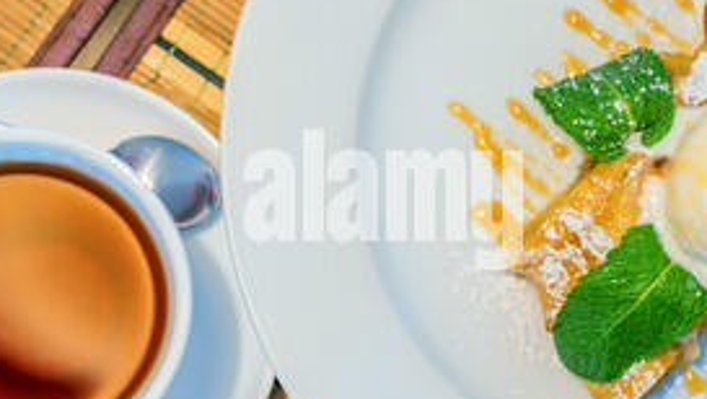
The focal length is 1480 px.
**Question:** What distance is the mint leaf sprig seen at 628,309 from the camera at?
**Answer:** 45.6 cm

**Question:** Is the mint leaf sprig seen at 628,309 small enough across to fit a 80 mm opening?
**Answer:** yes

